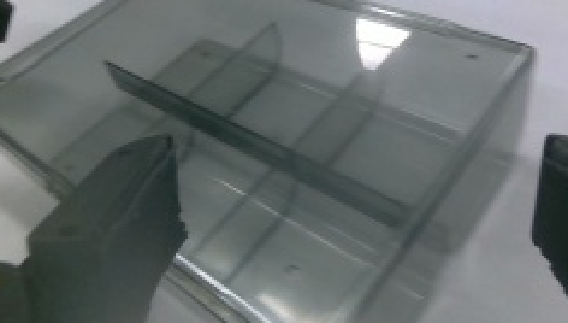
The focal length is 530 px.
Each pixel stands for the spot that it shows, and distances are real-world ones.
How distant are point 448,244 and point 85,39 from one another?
179 mm

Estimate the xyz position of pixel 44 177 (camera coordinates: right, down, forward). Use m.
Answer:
(-0.079, 0.005, 0.177)

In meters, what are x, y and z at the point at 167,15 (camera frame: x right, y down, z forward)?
(-0.059, -0.075, 0.268)

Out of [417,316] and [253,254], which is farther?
[253,254]

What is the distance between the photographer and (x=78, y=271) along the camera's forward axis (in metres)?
0.069

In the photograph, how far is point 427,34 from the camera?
0.186m

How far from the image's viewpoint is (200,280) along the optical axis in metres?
0.135

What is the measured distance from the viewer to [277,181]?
0.676 ft

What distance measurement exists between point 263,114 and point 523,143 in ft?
0.363

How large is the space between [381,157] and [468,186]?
0.163 ft

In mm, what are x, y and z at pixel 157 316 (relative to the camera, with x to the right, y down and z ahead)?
(-43, 53, 186)

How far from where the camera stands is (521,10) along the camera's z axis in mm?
249

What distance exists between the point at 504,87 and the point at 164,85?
17.4 cm

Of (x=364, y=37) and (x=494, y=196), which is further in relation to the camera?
(x=364, y=37)

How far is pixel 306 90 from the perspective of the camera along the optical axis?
24.2cm

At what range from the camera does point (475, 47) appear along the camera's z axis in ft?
0.575

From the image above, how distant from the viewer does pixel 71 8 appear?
1.173 ft

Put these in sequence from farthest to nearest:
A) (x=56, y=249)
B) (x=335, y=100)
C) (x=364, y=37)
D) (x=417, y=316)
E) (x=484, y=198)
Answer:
(x=335, y=100), (x=364, y=37), (x=484, y=198), (x=417, y=316), (x=56, y=249)

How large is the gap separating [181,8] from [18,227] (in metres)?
0.130

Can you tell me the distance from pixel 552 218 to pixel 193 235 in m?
0.140

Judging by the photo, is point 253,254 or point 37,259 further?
point 253,254

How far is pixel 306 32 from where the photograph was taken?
23.2 centimetres

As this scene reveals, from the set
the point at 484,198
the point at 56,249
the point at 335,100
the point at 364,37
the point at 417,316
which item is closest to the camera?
the point at 56,249
